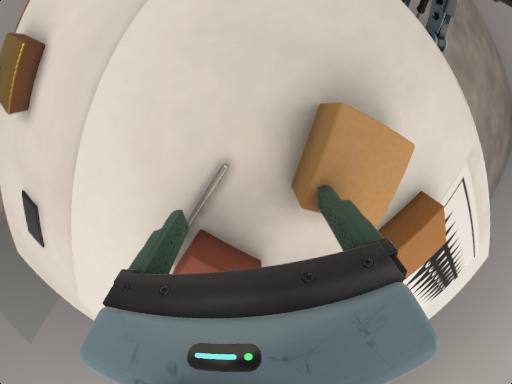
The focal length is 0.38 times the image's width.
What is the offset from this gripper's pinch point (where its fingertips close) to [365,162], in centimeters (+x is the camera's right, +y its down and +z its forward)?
(9.3, -3.7, -1.5)

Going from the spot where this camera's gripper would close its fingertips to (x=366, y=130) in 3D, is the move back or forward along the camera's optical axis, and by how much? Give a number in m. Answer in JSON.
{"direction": "back", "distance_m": 0.026}

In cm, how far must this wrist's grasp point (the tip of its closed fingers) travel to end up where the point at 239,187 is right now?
5.1

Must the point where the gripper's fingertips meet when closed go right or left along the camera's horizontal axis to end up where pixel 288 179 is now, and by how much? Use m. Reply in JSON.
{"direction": "right", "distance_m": 0.038}

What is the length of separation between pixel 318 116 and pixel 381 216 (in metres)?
0.113

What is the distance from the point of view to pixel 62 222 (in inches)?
9.74

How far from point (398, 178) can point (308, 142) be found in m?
0.093

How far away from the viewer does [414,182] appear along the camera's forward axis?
0.198m

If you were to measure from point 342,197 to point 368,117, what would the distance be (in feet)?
0.225

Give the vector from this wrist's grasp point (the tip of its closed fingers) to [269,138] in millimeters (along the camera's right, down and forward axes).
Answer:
(18, -64, 25)

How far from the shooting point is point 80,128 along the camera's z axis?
0.182m

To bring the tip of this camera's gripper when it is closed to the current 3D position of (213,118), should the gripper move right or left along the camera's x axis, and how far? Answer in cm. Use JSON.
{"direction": "left", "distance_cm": 3.5}

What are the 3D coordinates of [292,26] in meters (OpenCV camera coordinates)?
(0.034, -0.155, 0.131)

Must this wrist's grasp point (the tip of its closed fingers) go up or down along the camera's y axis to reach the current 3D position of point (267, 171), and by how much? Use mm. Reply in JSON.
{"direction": "up", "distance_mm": 34}

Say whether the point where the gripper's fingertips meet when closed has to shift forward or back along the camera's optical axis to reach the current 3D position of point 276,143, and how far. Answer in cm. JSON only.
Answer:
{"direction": "forward", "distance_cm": 2.8}

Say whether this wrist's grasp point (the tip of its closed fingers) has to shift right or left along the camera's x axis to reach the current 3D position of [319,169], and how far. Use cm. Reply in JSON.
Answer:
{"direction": "right", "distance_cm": 5.3}

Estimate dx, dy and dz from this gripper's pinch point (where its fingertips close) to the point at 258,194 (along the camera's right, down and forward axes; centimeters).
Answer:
(0.8, -1.1, 4.9)

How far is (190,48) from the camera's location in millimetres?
138

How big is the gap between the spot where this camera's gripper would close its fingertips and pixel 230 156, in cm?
6.1

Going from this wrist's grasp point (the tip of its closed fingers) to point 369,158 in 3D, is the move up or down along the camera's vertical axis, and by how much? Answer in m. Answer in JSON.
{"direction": "up", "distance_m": 0.041}
